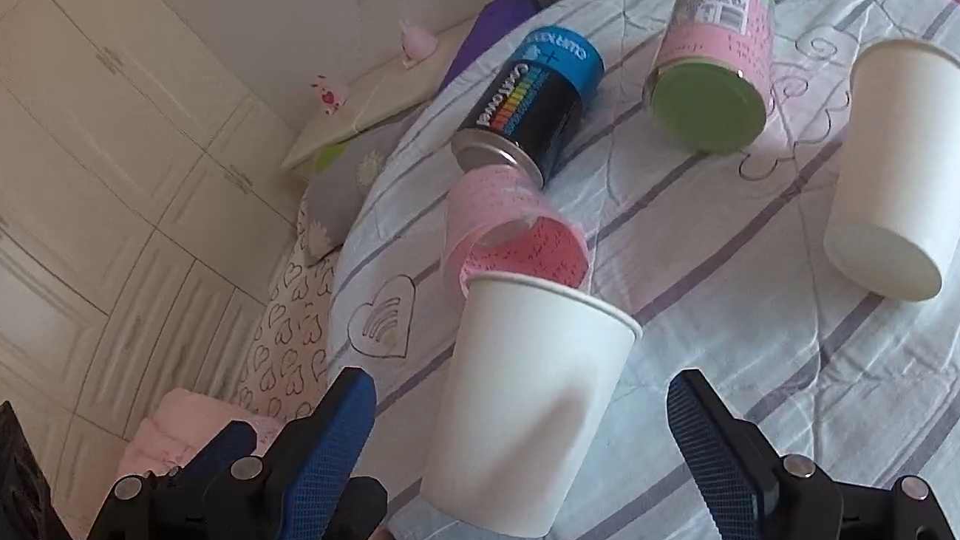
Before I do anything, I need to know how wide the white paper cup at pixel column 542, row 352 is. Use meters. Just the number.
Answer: 0.056
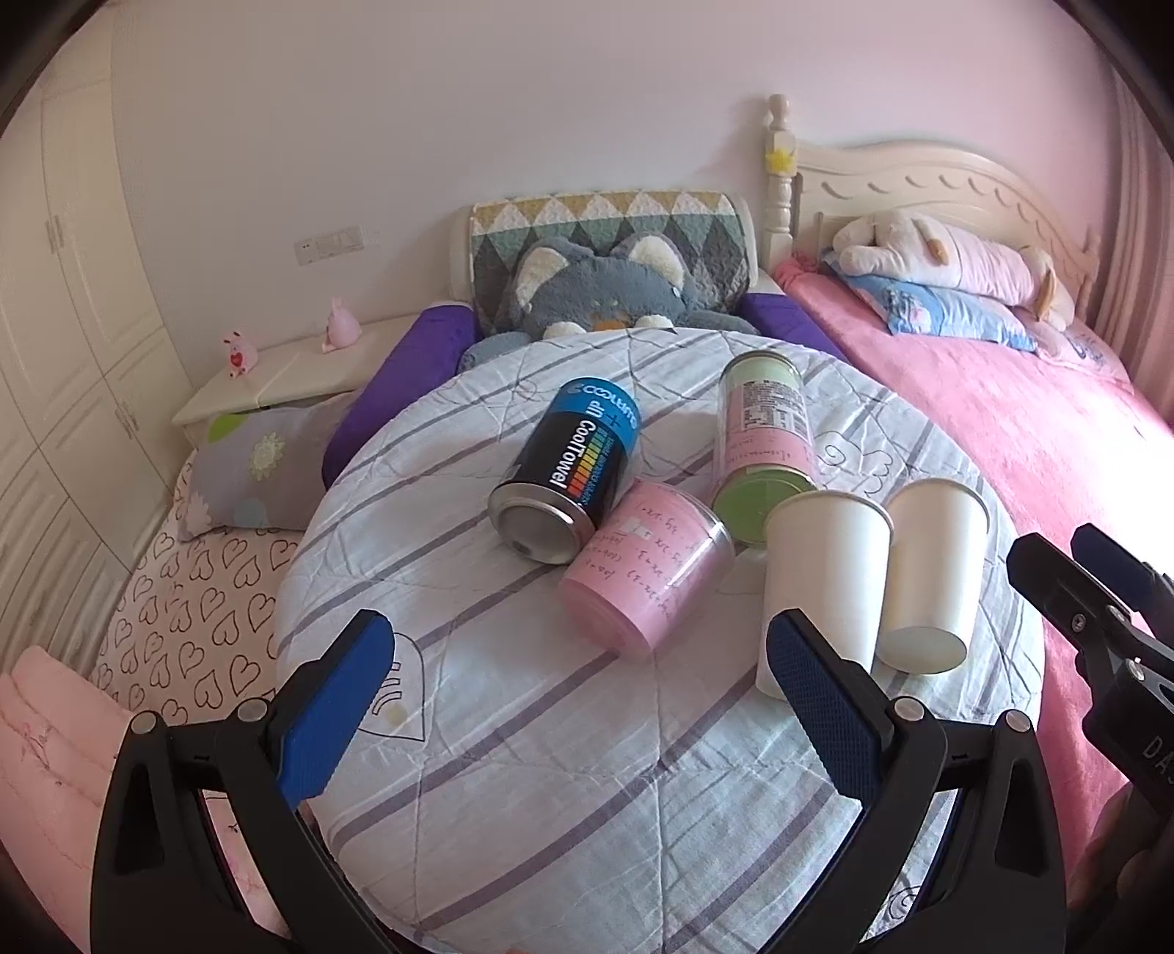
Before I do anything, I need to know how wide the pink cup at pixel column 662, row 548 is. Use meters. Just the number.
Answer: 0.056
